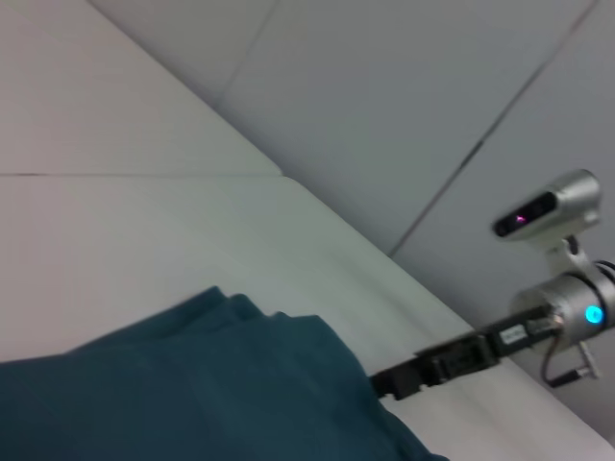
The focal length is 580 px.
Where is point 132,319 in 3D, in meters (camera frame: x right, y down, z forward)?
(-0.116, 0.059, 0.404)

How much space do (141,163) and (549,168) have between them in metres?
0.507

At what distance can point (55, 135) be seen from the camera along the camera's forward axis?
0.566 m

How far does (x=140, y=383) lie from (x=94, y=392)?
0.032 metres

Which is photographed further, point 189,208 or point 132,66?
point 132,66

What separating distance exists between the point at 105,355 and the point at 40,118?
0.326m

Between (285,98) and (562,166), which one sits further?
(285,98)

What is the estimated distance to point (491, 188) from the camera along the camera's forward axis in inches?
31.32

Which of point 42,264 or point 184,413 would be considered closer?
point 184,413

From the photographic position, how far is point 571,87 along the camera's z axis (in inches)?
29.06

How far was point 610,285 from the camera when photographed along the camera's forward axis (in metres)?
0.480

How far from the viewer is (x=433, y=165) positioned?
0.826 meters

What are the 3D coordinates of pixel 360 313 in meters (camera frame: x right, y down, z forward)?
(0.064, 0.085, 0.625)

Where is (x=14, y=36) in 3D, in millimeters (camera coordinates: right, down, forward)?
(-350, -243, 724)

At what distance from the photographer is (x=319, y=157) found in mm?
905

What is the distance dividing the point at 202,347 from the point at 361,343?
0.212 meters

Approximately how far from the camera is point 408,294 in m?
0.759

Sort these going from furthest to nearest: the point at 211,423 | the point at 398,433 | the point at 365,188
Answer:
the point at 365,188 → the point at 398,433 → the point at 211,423

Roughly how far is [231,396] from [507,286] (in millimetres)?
528

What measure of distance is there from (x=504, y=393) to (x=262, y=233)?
329 millimetres

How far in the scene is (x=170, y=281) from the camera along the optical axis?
46.8 cm

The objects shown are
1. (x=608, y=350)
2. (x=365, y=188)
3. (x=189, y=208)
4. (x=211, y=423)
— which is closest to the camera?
(x=211, y=423)

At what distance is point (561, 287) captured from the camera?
48.1cm
